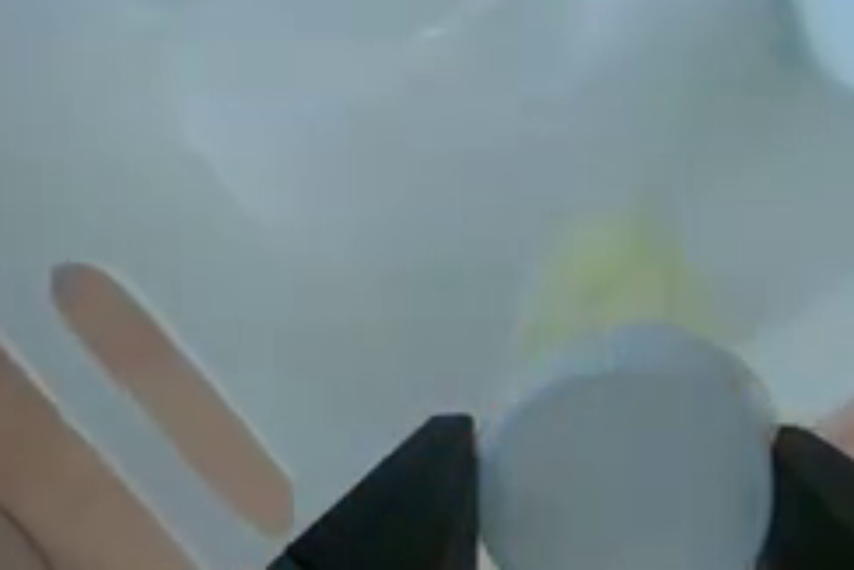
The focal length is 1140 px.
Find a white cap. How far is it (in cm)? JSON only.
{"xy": [617, 470], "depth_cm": 9.3}
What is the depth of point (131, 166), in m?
0.213
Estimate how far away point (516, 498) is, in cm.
9.4
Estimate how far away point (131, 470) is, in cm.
17.1
